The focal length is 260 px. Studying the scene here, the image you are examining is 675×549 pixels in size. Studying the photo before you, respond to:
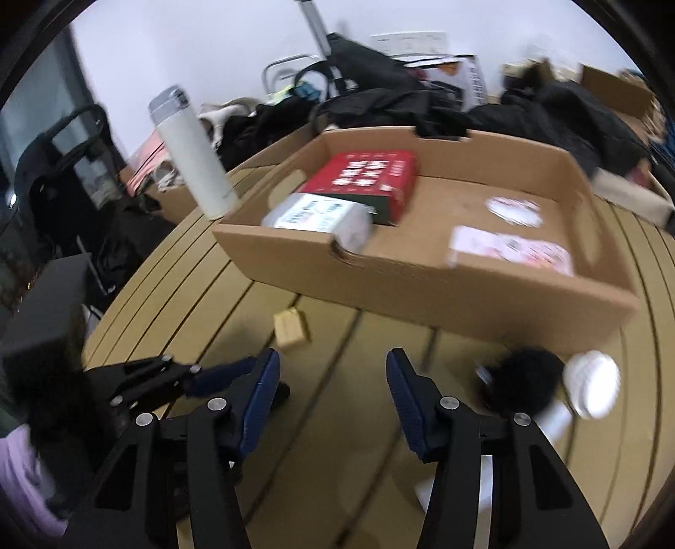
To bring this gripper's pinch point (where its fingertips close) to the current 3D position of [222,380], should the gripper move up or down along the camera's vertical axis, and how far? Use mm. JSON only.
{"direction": "down", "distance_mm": 26}

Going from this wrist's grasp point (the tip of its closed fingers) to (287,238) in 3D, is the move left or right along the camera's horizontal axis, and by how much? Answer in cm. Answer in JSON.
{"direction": "left", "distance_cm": 3.0}

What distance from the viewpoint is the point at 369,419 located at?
140 mm

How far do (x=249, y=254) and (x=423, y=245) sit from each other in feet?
0.483

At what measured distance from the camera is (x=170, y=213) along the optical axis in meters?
0.688

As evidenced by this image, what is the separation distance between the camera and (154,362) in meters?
0.147

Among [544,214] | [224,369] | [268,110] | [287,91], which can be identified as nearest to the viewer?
[224,369]

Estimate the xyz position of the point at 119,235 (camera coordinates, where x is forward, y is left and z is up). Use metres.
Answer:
(0.542, 0.607, 0.145)

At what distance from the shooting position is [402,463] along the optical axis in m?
0.117

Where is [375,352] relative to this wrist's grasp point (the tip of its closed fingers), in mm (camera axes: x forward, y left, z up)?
(40, -27, -8)

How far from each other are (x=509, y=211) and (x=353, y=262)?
0.189m

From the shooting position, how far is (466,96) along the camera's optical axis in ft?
1.653

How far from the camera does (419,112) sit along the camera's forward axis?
348mm

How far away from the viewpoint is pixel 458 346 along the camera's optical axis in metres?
0.154

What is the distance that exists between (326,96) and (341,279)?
0.764 metres

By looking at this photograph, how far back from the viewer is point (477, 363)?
14.2 centimetres

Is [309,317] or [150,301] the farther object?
[150,301]

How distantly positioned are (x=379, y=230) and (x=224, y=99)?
1.215 meters

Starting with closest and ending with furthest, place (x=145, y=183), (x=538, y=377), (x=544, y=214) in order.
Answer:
(x=538, y=377), (x=544, y=214), (x=145, y=183)

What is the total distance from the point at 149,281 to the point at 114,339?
10.5 centimetres

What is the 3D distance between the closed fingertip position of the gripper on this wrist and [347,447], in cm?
5.9

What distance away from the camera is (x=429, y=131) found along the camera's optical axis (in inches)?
14.23

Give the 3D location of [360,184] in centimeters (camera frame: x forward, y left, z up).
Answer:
(24.6, -2.7, 10.2)

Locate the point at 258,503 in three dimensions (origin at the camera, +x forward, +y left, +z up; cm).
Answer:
(11.6, 4.7, -13.6)

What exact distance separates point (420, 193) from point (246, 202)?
0.185m

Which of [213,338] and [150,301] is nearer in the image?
[213,338]

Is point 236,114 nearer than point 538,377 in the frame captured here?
No
